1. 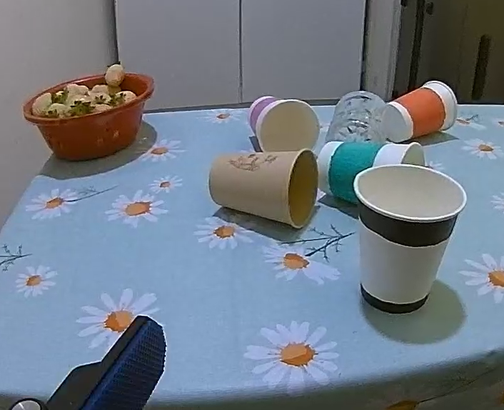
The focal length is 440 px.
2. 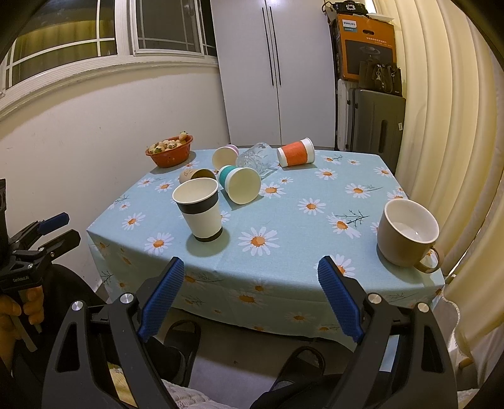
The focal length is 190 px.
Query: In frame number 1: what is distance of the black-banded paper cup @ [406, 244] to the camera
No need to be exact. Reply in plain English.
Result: The black-banded paper cup @ [406, 244] sits about 26 cm away.
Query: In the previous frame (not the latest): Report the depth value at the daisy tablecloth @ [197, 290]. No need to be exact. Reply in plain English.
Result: It's 34 cm away.
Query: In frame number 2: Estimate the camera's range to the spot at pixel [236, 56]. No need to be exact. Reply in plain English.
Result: Close to 130 cm.
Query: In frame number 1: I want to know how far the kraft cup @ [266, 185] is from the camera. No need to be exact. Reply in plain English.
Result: Roughly 38 cm.
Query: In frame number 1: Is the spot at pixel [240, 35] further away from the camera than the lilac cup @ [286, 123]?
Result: Yes
